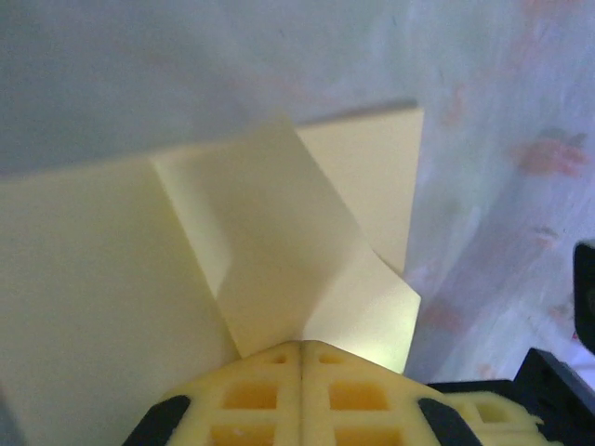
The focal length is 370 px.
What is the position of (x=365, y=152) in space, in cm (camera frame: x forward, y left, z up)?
(8.9, -1.7, 1.7)

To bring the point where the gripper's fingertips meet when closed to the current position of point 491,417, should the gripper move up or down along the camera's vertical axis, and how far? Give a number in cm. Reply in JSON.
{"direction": "down", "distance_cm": 4.1}

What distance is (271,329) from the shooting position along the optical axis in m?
0.08

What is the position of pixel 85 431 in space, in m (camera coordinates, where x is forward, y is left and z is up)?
(0.062, 0.036, -0.036)

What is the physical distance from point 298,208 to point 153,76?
0.04 metres

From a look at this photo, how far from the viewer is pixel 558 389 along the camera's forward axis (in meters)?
0.14

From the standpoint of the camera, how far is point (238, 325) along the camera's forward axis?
0.253ft

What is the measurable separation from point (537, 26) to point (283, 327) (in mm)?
142

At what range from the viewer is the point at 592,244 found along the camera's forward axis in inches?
4.82

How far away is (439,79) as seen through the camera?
101 mm

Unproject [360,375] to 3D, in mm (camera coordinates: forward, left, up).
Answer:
(72, -12, -30)

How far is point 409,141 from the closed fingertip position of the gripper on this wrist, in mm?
60

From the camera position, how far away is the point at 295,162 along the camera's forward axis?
7.4cm

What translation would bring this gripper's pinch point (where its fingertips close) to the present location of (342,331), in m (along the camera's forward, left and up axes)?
(0.010, -0.012, -0.001)

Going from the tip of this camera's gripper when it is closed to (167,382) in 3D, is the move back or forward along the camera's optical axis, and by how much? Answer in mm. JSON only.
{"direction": "back", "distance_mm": 25}

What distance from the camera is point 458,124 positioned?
116 mm

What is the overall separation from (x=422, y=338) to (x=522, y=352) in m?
0.22

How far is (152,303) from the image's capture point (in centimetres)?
6.3

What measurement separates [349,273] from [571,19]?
0.500 feet

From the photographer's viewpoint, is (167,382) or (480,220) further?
(480,220)

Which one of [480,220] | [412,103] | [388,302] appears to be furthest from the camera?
[480,220]

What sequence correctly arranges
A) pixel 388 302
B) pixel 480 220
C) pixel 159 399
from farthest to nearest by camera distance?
pixel 480 220, pixel 388 302, pixel 159 399

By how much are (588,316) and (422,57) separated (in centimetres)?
11.2

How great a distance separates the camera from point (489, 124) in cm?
13.1

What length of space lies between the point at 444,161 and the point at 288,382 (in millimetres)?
85

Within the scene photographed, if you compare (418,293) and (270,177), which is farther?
(418,293)

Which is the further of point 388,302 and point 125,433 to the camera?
point 388,302
